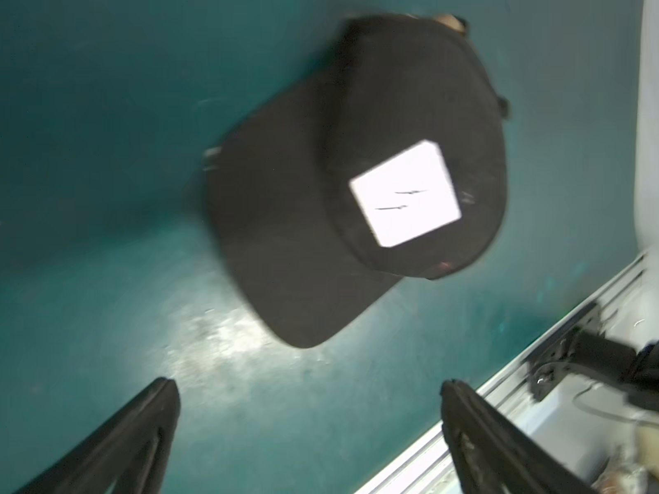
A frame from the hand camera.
Prompt: If the end effector travels 0.065 m straight along where it's pointed, does it stop short of the black cap at <358, 187>? Answer yes or no.
Response: Yes.

Prompt: Is the separation between the white label at <405, 194> and the tool tip below 0.2 m? Answer yes or no.
Response: Yes.

Prompt: Lateral shift needed to align the end effector with the black cap at <358, 187>? Round it. Tell me briefly.
Response: 0.03 m to the right, more or less.

Prompt: gripper cam: up or down to line up with the black cap at <358, 187>? Tell me briefly.
Response: Should be up.

